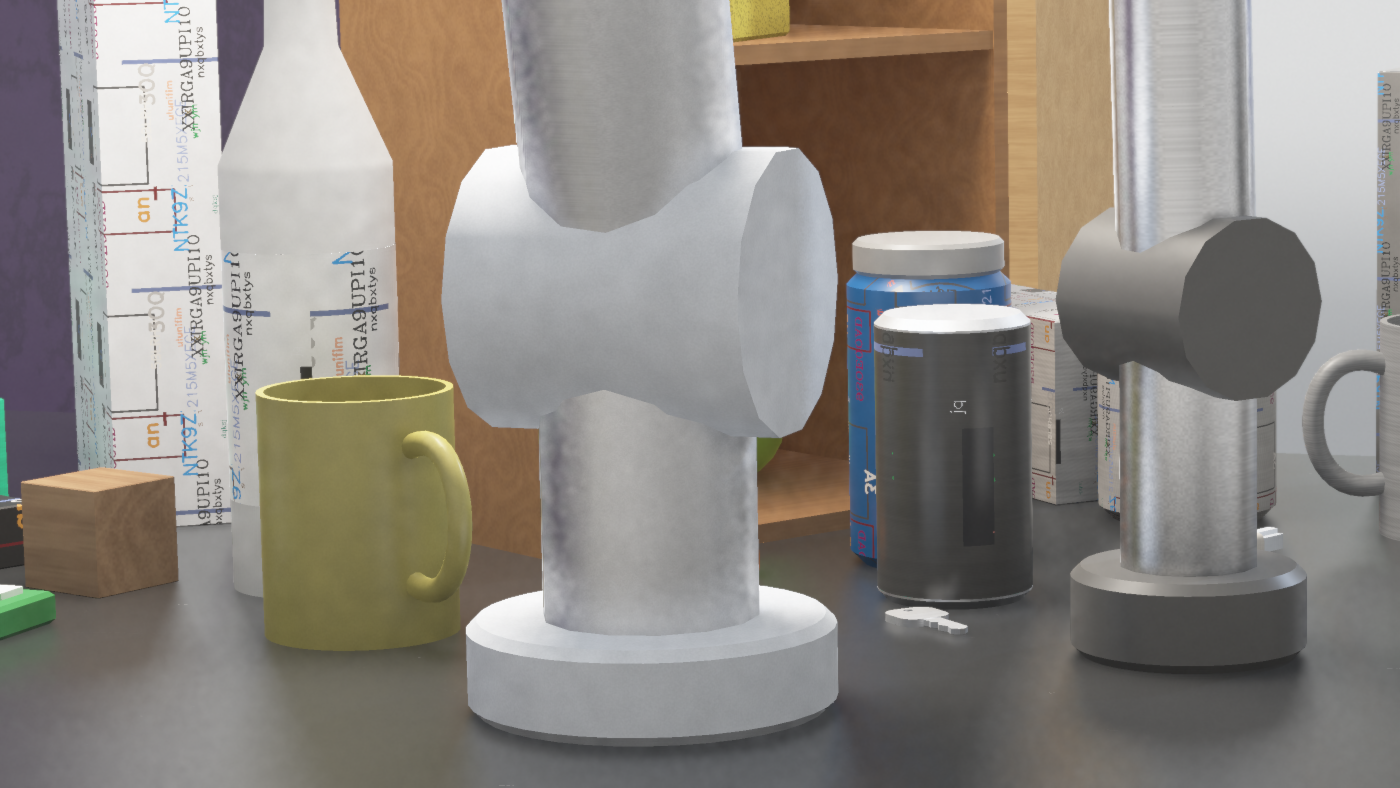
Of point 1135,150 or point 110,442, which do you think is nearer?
point 1135,150

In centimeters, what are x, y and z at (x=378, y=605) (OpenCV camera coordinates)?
(-13.0, 8.5, 150.1)

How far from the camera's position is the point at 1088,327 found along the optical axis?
57.04 inches

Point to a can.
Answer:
[953,455]

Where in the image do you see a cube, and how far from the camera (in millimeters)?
(99, 532), 1619 millimeters

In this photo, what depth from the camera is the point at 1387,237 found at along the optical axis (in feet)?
5.913

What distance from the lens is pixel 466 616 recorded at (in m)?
1.566

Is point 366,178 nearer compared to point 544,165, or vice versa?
point 544,165

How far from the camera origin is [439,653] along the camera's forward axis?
1493mm

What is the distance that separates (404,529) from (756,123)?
492mm

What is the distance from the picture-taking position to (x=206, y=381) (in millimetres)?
1790

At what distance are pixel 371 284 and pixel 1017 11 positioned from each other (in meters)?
1.466

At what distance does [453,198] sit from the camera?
5.640 feet

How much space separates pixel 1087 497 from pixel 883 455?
270mm

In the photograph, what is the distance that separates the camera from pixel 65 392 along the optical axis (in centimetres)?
583.7

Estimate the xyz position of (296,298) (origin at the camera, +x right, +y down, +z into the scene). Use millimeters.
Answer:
(-173, -41, 1592)

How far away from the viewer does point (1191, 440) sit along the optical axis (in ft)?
4.686

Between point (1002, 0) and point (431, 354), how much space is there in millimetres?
322

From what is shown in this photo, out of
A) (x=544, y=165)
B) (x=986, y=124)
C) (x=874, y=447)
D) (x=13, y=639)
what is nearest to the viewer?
(x=544, y=165)
